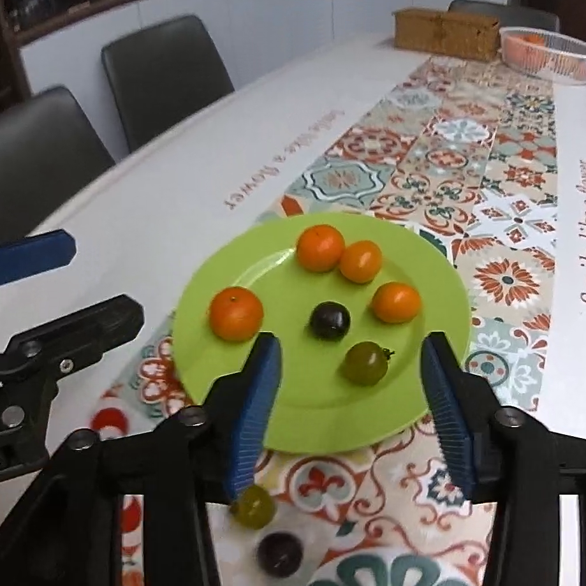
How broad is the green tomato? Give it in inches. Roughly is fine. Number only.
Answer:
1
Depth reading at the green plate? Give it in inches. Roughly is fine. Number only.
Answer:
8
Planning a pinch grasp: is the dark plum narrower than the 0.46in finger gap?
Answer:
No
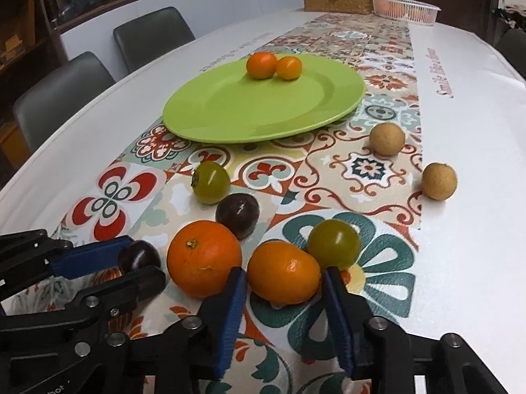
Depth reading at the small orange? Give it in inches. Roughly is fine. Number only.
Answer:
4
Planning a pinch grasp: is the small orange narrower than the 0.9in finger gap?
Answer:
No
